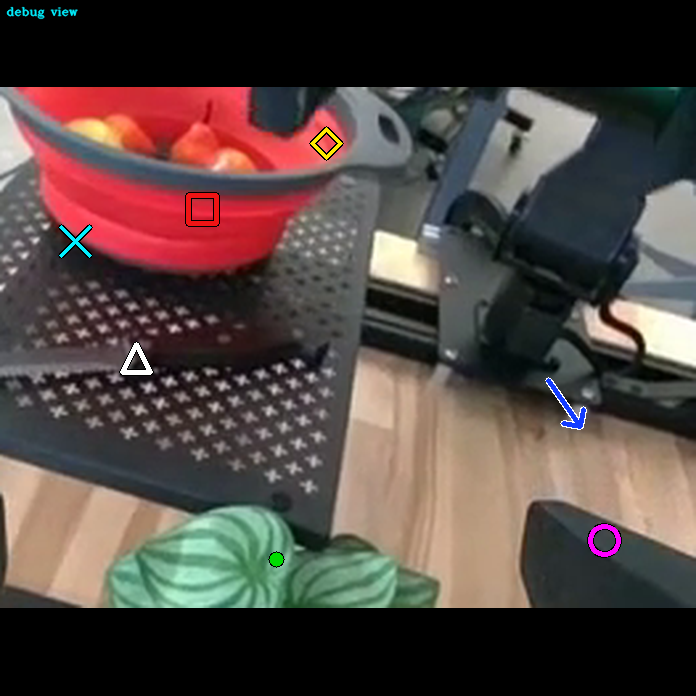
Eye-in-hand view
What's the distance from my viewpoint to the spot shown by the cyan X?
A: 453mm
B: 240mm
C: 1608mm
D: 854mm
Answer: A: 453mm
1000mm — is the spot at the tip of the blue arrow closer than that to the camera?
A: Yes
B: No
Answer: A: Yes
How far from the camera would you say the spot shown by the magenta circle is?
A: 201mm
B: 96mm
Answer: B: 96mm
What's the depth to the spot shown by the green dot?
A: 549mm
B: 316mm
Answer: B: 316mm
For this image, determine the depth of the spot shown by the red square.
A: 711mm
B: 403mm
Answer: B: 403mm
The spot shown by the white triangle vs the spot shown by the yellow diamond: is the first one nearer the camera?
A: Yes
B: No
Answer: A: Yes
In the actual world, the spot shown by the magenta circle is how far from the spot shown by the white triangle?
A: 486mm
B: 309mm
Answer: B: 309mm
